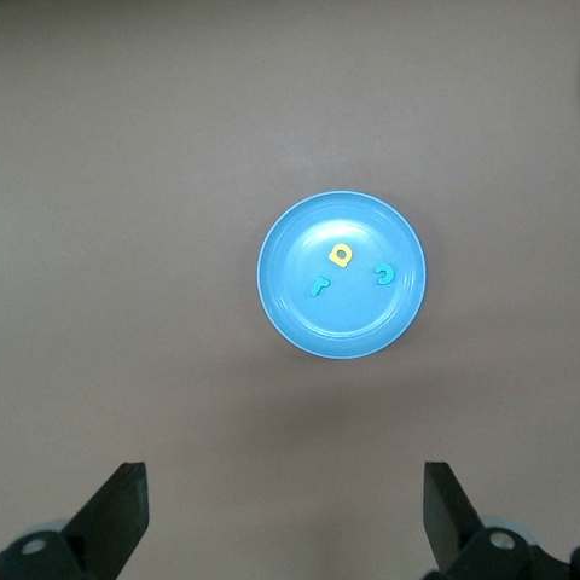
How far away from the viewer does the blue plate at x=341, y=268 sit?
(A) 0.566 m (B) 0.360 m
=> (A)
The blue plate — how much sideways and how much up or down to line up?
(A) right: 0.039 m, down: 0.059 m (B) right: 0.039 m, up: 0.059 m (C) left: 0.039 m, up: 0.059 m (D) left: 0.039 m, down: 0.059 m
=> (B)
